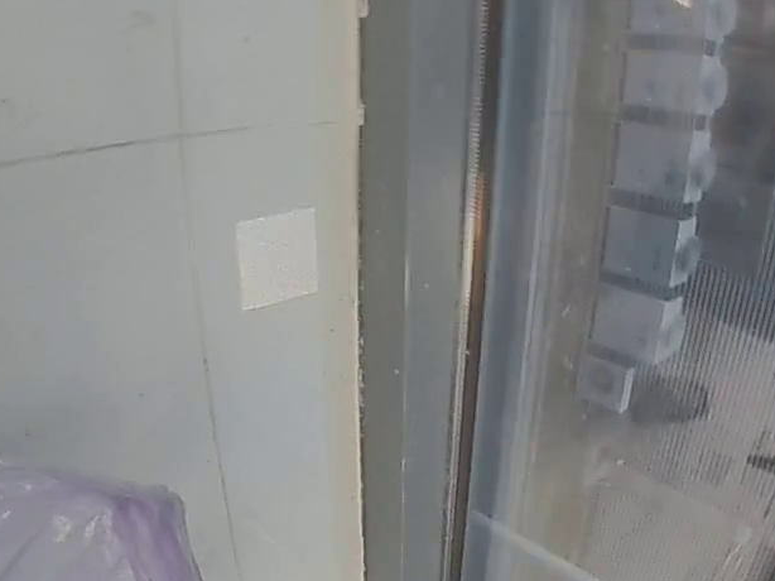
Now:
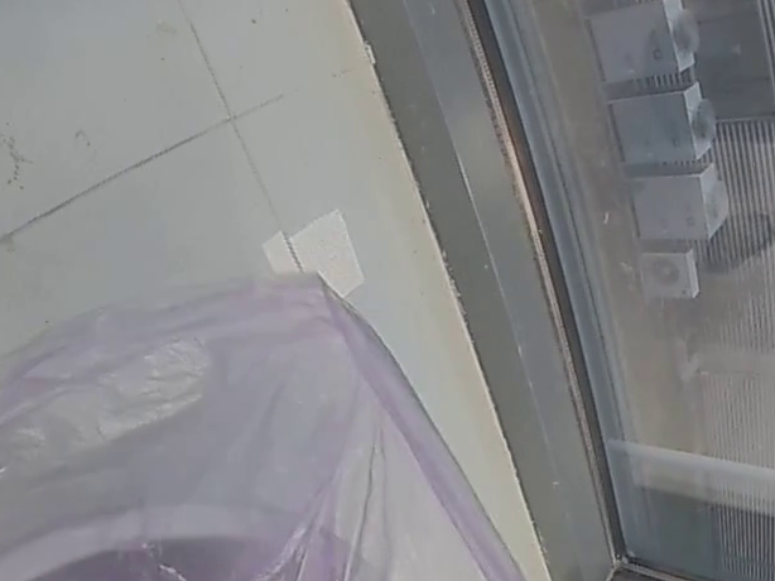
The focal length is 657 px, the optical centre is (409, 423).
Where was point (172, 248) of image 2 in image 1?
[66, 254]
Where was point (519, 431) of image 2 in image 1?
[380, 530]
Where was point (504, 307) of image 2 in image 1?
[404, 411]
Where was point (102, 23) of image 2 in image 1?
out of view
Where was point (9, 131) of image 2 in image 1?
out of view
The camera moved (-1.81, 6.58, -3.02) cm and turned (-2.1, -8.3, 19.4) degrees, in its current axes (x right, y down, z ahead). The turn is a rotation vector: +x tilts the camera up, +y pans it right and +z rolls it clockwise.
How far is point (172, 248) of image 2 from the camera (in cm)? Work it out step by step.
Same point in image 1: (66, 254)
Lens distortion: too large to triangulate
Estimated depth ≈ 40.8 cm
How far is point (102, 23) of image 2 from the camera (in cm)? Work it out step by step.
Same point in image 1: out of view, so can't triangulate
Estimated depth ≈ 34.6 cm
